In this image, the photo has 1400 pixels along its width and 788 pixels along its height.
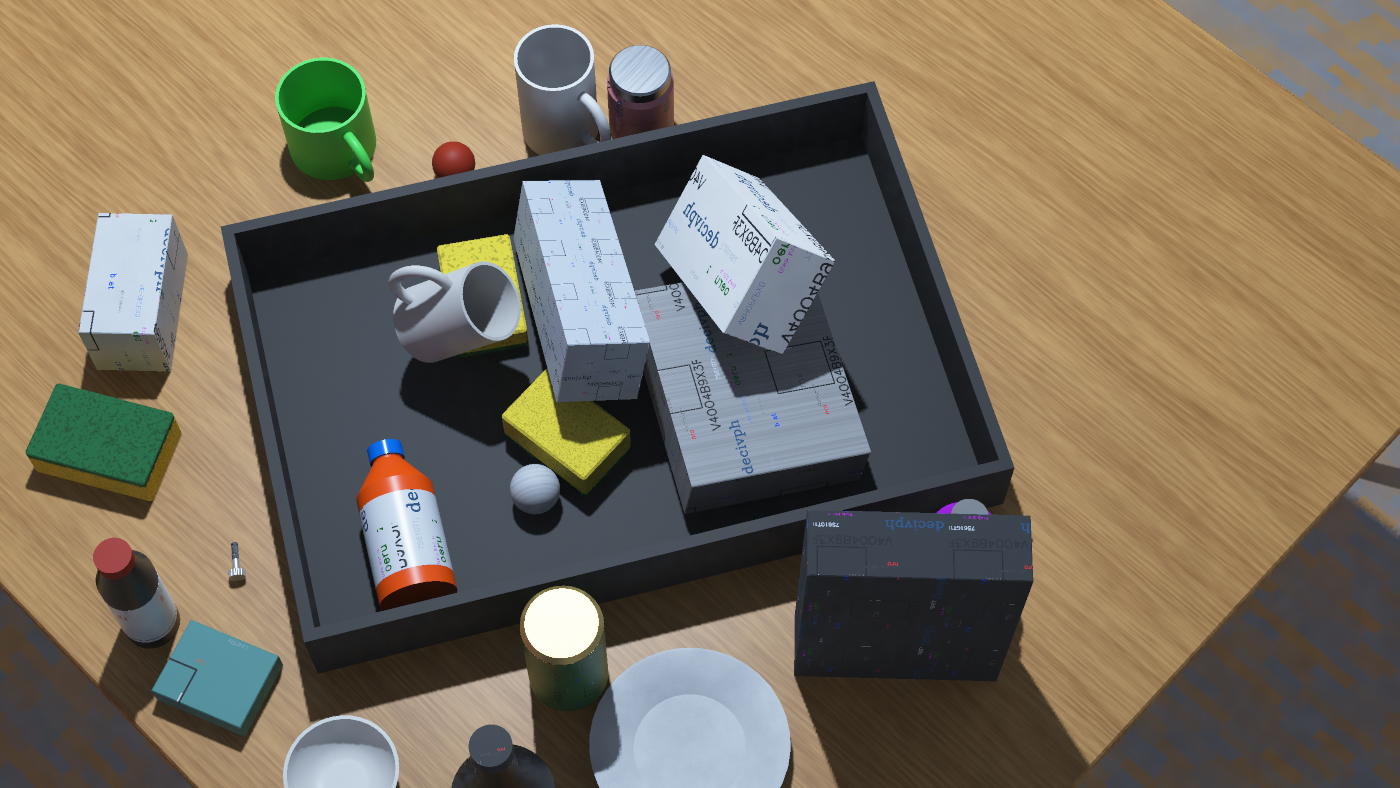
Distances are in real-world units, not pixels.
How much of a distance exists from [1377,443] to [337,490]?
907 millimetres

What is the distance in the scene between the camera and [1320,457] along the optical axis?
1.969 meters

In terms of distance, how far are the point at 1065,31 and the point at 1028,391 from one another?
0.392 m

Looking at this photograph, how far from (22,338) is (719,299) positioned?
634 mm

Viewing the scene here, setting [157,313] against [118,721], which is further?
[118,721]

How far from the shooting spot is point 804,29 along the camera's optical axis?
2.168 meters

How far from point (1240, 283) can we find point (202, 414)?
0.937 m

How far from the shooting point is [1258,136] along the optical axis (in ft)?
6.944

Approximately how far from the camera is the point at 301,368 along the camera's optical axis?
199.9 centimetres

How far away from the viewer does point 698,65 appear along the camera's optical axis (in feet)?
7.050

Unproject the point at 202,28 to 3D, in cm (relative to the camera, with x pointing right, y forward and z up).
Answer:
(-47.7, 216.5, 35.1)

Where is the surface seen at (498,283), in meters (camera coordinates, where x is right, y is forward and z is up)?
(-0.172, 1.931, 0.095)

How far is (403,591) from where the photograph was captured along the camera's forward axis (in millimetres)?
1846

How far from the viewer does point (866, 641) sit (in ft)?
5.899

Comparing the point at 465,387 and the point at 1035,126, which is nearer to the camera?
the point at 465,387

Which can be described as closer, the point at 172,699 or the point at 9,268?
the point at 172,699

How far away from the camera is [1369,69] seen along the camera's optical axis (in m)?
3.181
